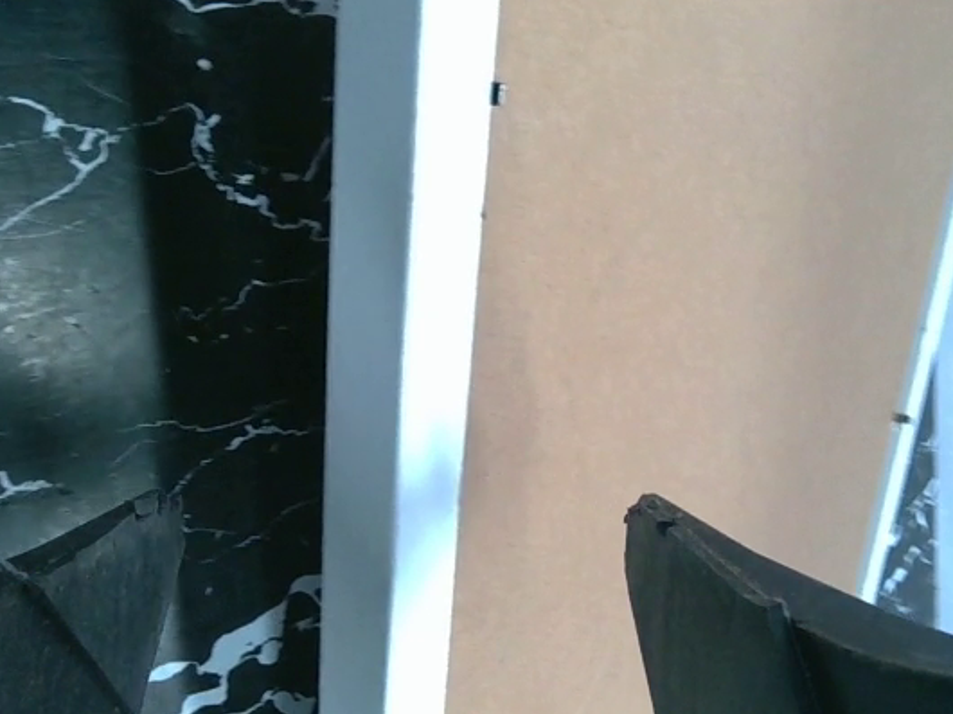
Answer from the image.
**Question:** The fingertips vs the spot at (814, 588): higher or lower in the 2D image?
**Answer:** Higher

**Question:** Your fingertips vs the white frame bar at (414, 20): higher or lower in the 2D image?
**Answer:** Lower

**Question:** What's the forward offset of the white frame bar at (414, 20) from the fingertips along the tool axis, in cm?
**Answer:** 5.4 cm

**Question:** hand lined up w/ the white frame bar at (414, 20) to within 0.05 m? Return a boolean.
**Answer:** False

